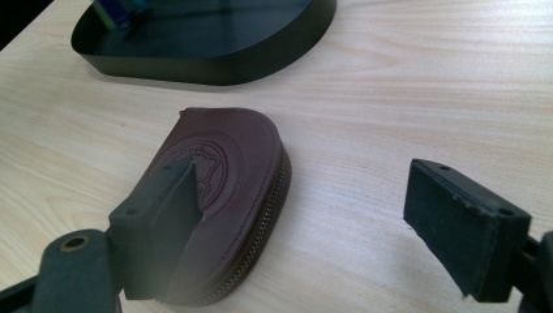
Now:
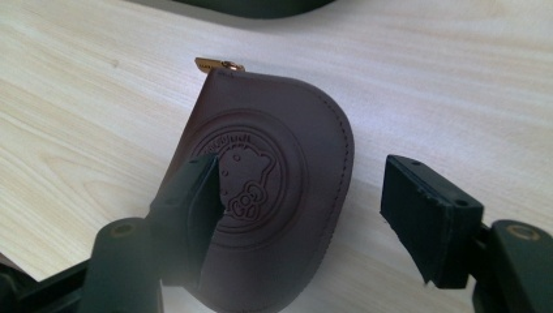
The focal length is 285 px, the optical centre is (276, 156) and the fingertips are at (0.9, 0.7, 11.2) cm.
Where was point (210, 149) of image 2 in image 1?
[172, 159]
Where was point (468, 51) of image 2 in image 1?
[376, 87]
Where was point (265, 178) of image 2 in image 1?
[210, 175]
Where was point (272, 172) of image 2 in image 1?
[216, 170]
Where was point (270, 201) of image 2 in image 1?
[211, 192]
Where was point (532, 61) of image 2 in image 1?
[422, 88]
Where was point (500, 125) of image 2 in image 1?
[405, 133]
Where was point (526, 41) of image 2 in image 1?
[415, 77]
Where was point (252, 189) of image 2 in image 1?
[199, 184]
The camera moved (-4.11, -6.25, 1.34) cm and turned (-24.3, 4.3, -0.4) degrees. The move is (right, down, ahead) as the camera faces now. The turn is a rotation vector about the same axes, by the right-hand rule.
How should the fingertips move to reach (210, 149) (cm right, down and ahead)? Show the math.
In image 1: (172, 159)
Lens distortion: small
Corrected for the turn = (172, 159) rotated by (24.3, -4.3, 0.4) degrees = (136, 28)
Shift in y = 28 − 149 = -121 px
Pixels from centre = 28 − 156 = -128 px
Depth = (focal length × move down − pixels from centre × move ahead) / shift = (285 × (-6.25) − (-128) × 1.34) / (-121) = (-1781.25 − (-171.52)) / (-121) = -1609.73 / (-121) = 13.3 cm
Right of the camera = (x − centre x) × depth / focal length = (210 − 276) × 13.3 / 285 = -3.1 cm
Down from the camera = (y − centre y) × depth / focal length = (149 − 156) × 13.3 / 285 = -0.3 cm
Offset = (right, down, depth) − fingertips = (-3.1, -0.3, 13.3) − (0.9, 0.7, 11.2) = (-4.0, -1.0, 2.1) cm
Would the fingertips close on that exact spot? no
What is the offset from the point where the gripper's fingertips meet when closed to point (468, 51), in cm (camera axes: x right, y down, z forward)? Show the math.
In image 1: (376, 87)
Lens distortion: small
Corrected for the turn = (376, 87) rotated by (24.3, -4.3, 0.4) degrees = (373, -61)
Shift in y = -61 − 51 = -112 px
Pixels from centre = -61 − 156 = -217 px
Depth = (focal length × move down − pixels from centre × move ahead) / shift = (285 × (-6.25) − (-217) × 1.34) / (-112) = (-1781.25 − (-290.78)) / (-112) = -1490.47 / (-112) = 13.3 cm
Right of the camera ≈ 9.1 cm
Down from the camera ≈ -5.0 cm
Offset = (right, down, depth) − fingertips = (9.1, -5.0, 13.3) − (0.9, 0.7, 11.2) = (8.2, -5.7, 2.1) cm
Would the fingertips close on that exact spot? no
